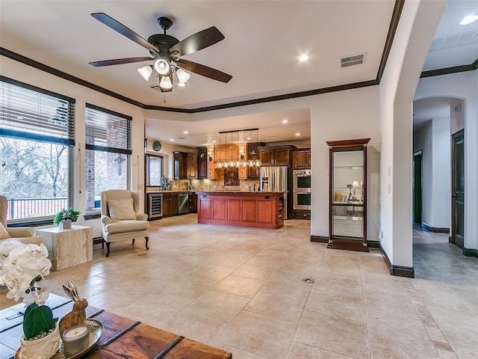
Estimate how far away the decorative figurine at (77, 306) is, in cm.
124.4
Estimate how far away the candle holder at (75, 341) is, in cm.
112.7
